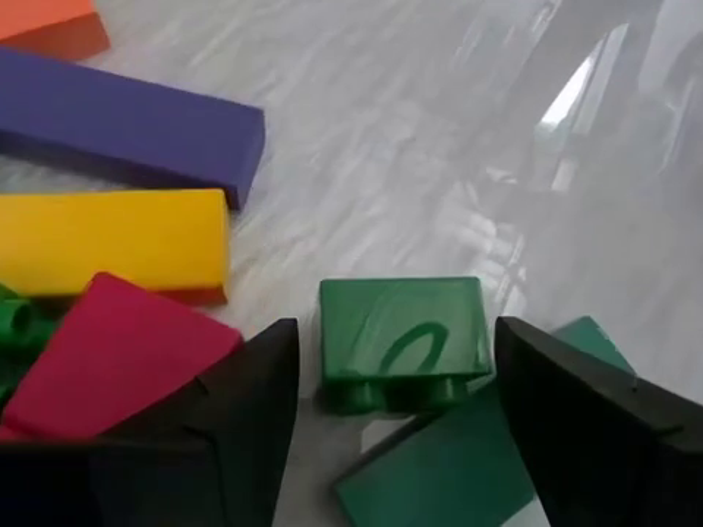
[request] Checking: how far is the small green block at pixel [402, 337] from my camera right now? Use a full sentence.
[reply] In this image, the depth of the small green block at pixel [402, 337] is roughly 9.0 centimeters.
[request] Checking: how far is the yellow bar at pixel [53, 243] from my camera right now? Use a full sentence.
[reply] In this image, the depth of the yellow bar at pixel [53, 243] is roughly 10.3 centimeters.
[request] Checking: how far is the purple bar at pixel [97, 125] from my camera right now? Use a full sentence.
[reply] In this image, the depth of the purple bar at pixel [97, 125] is roughly 11.6 centimeters.
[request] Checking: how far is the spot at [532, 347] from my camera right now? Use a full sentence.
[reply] In this image, the depth of the spot at [532, 347] is roughly 8.7 centimeters.
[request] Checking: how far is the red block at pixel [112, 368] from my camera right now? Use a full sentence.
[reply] In this image, the depth of the red block at pixel [112, 368] is roughly 8.3 centimeters.
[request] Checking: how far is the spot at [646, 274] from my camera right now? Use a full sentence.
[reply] In this image, the depth of the spot at [646, 274] is roughly 13.9 centimeters.
